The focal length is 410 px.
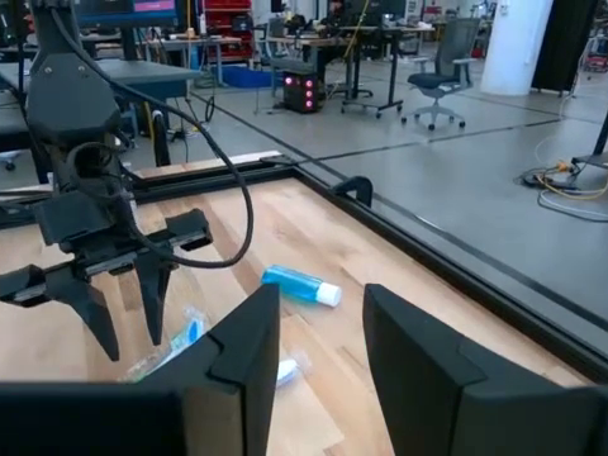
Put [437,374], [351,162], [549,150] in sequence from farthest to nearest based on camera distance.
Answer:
[549,150] → [351,162] → [437,374]

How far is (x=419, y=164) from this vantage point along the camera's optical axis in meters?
3.586

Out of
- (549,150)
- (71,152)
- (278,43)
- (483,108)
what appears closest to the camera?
(71,152)

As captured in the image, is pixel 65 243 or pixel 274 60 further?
pixel 274 60

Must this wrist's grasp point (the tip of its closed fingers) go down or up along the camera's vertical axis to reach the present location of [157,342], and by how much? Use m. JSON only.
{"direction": "down", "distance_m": 0.078}

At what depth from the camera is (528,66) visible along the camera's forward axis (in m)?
5.384

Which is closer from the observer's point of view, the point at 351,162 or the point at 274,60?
the point at 351,162

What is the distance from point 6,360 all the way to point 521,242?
2538 millimetres

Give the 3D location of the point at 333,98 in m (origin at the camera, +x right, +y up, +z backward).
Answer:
(0.416, 1.844, -5.887)

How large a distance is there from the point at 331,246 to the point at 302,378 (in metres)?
0.241

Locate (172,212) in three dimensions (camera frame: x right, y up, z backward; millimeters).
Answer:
(-217, 26, -669)

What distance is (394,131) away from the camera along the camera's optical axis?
4497mm

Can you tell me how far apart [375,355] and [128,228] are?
29.2 centimetres

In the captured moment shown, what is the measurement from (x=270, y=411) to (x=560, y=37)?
21.168 ft

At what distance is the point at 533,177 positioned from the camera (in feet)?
10.674

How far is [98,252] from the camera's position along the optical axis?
33.7 cm

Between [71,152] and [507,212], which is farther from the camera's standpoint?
[507,212]

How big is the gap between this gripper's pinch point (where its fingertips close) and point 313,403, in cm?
26.7

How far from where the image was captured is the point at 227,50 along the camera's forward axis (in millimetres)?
6172

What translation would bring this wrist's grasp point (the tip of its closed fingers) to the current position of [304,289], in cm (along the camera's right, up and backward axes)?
(-0.5, -5.0, -35.2)

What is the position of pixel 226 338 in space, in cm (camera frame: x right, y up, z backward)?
(-1.4, -1.9, -7.2)

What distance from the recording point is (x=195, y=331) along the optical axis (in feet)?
1.233

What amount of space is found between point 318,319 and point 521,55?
605.2 cm

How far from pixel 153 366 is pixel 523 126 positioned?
17.128 feet

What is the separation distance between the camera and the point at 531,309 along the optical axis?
17.29 inches

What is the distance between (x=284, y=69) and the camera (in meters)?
5.279

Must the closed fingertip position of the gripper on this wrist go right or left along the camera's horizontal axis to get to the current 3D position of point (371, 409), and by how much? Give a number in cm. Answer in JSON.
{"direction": "right", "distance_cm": 5.1}
